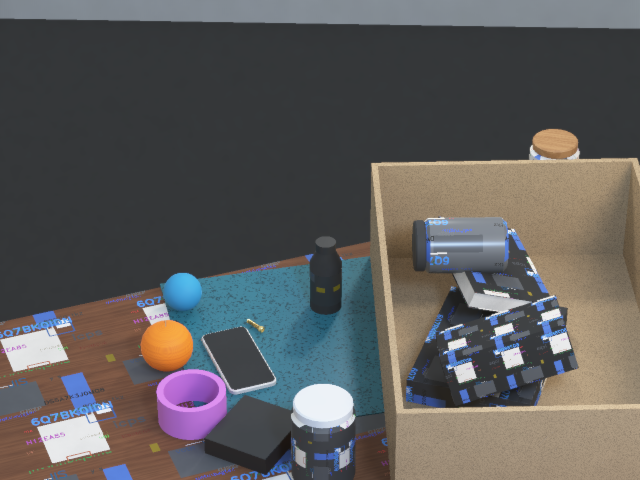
Input: Which is closer to where the photo was taken from, the ball near (182, 291) or pixel (440, 156)?
Output: Pretty sure it's the ball near (182, 291).
Input: Give the depth of pixel (439, 396) relative to the camera. I need it in cm.
Output: The depth is 268 centimeters.
Input: How far back from the lens is pixel (265, 433), in cm?
Output: Estimated at 261 centimeters.
Input: How far from the camera would you say the jar near (323, 434) is, in cm?
Output: Approximately 249 centimeters.
